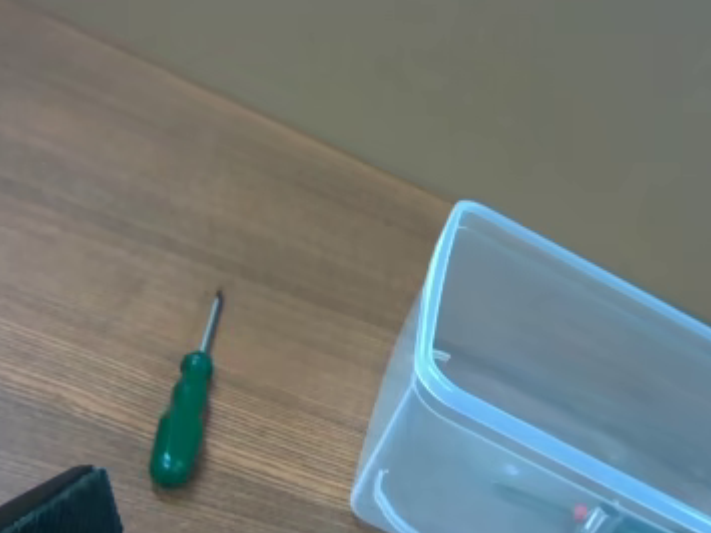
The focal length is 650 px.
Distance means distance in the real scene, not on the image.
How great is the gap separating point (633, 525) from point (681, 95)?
1.412 ft

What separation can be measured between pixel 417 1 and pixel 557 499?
16.83 inches

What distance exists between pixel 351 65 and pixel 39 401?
1.307 feet

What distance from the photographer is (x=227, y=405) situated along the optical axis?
1.049ft

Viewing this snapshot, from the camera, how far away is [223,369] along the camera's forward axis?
33.6cm

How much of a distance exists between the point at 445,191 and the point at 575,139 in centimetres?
13.2

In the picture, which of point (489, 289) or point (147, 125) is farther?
point (147, 125)

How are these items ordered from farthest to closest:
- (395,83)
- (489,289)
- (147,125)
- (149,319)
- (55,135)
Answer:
(395,83), (147,125), (55,135), (489,289), (149,319)

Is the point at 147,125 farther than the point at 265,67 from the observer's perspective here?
No

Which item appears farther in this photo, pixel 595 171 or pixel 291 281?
pixel 595 171

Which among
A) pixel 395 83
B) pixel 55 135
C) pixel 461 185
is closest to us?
pixel 55 135

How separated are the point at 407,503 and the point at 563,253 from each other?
0.603 ft

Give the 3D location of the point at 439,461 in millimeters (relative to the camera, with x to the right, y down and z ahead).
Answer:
(35, 81, 268)

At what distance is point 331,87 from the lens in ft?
1.94

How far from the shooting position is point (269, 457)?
0.30 metres

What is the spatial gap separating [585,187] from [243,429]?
434 mm

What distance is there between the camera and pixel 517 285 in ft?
1.30

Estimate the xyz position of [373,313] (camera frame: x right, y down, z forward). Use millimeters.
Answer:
(13, 31, 428)

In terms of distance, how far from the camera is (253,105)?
609 millimetres

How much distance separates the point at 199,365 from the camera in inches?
12.58

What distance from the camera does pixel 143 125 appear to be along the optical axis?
50.1 cm

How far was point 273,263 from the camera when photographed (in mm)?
428

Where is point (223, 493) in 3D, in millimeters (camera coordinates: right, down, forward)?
(-55, 96, 280)
